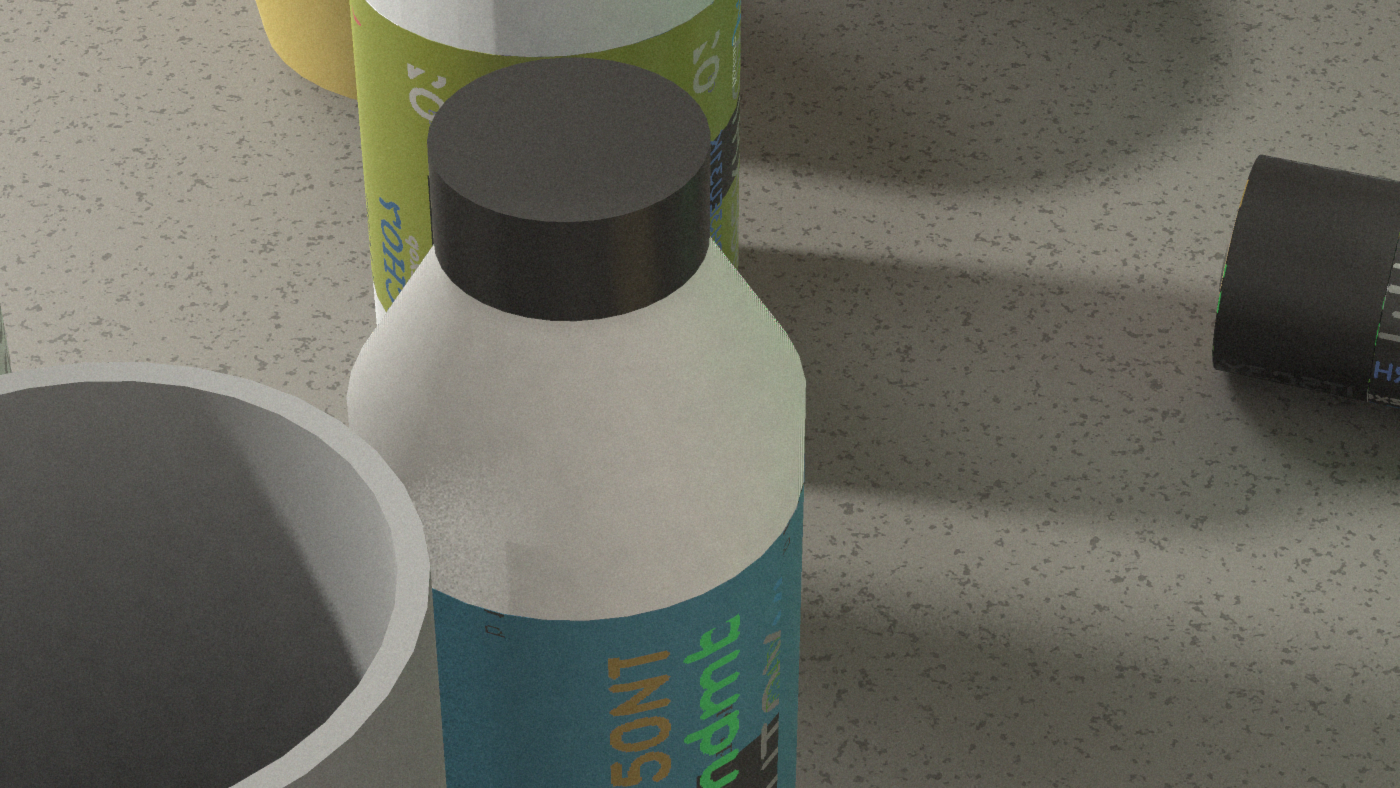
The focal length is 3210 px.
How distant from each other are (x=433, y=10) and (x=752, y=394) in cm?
10.1

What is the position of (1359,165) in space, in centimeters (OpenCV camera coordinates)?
(10.9, -3.8, 52.9)

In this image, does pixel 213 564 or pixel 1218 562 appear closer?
pixel 213 564

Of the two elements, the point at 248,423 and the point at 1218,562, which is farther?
the point at 1218,562

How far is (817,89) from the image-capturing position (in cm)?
54.6

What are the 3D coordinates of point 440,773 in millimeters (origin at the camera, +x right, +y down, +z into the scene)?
(-25, 36, 307)

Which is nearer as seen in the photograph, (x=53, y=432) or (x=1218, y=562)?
(x=53, y=432)

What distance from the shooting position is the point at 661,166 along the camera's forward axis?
0.335 meters

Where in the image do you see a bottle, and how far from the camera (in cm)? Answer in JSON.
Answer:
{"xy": [594, 445], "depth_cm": 34.0}

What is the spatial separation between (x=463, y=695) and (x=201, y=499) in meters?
0.049

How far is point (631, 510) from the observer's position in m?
0.342

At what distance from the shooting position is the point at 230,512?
0.325 m

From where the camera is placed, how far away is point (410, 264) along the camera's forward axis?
46.0 cm

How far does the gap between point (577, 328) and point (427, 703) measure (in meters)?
0.056

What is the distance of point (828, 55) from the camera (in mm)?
553

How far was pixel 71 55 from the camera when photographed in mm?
553

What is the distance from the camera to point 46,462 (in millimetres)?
322
